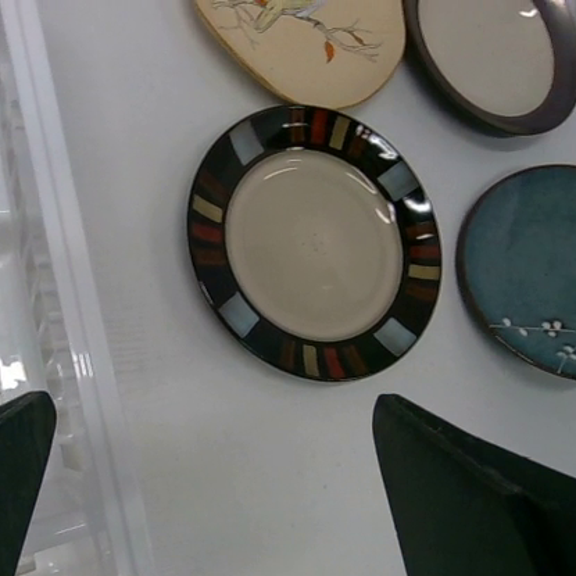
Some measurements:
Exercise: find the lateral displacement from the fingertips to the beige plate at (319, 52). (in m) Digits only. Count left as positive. -0.078
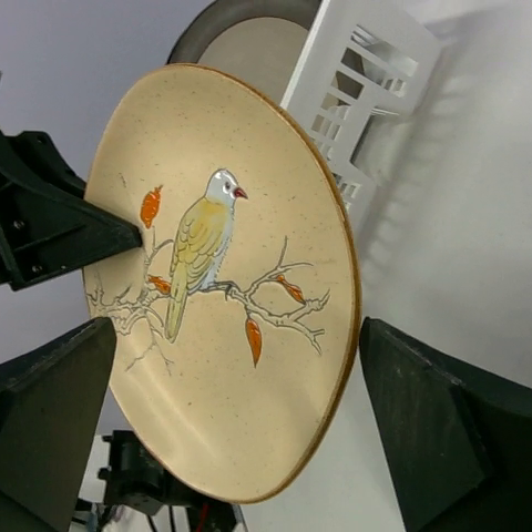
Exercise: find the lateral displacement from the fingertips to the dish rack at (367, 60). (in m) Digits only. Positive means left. -0.117
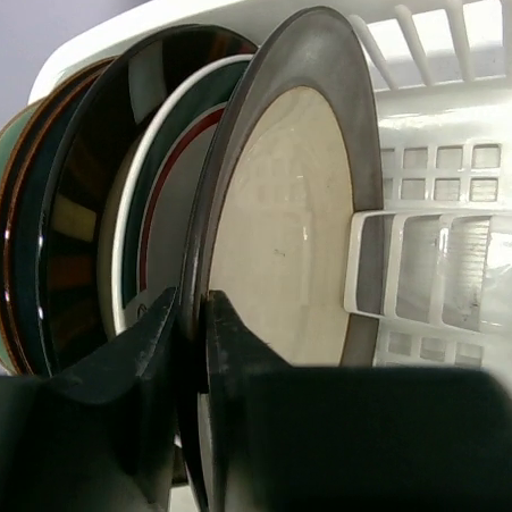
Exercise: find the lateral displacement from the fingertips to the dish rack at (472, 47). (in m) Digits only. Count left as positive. -0.132
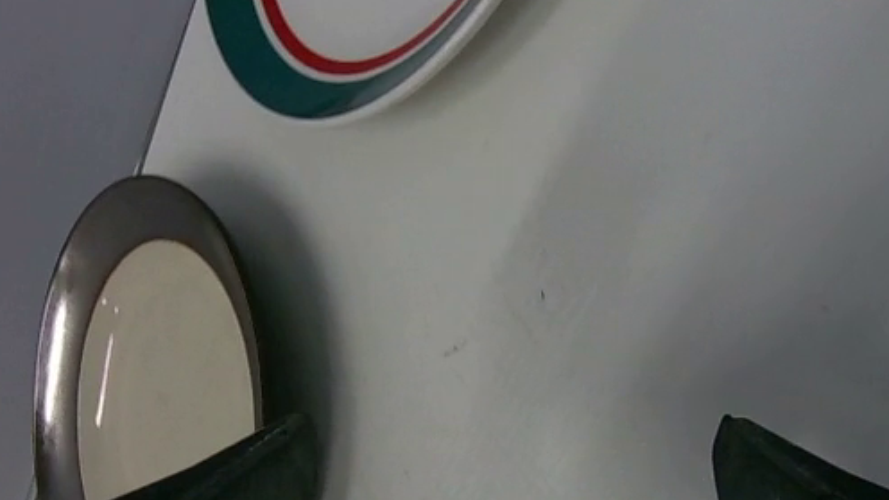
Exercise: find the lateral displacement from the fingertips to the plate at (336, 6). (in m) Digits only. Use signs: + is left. 0.070
